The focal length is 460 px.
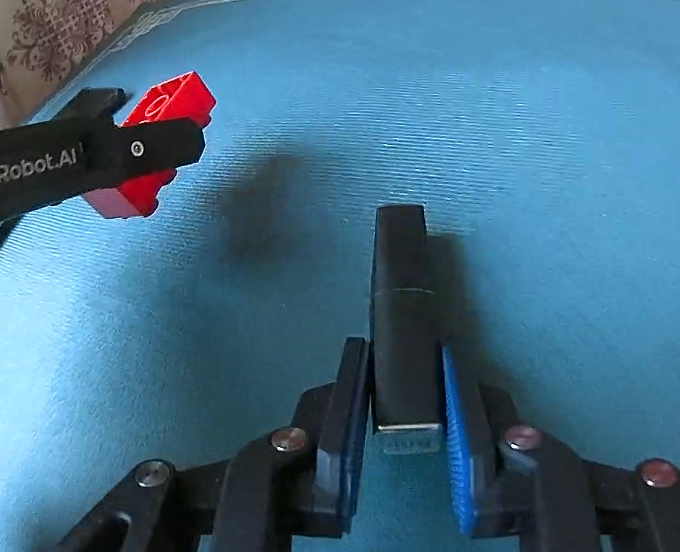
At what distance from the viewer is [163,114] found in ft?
0.558

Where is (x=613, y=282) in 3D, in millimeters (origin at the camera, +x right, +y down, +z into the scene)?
(90, 4, 132)

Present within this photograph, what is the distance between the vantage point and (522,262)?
0.146 meters

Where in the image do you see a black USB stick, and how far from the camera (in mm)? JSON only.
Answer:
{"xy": [402, 323], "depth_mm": 118}

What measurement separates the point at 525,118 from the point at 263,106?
140mm

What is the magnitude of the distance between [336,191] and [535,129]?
0.093 meters

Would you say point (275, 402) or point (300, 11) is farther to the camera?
point (300, 11)

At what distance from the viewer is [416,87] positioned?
0.717 ft

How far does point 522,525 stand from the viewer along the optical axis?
6.4 centimetres

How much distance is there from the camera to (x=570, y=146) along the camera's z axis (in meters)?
0.171

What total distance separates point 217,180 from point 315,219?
0.199ft

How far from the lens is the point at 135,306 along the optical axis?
176mm

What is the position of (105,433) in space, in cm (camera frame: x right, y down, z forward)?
(-8.7, 5.9, 14.5)

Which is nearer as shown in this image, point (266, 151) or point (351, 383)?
point (351, 383)

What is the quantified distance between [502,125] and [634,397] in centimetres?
13.2

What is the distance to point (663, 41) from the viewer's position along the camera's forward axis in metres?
0.207

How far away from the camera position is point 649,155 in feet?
0.519

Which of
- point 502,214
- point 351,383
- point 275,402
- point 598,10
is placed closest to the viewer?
point 351,383

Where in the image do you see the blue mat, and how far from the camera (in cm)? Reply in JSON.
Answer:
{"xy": [633, 175], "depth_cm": 15.5}
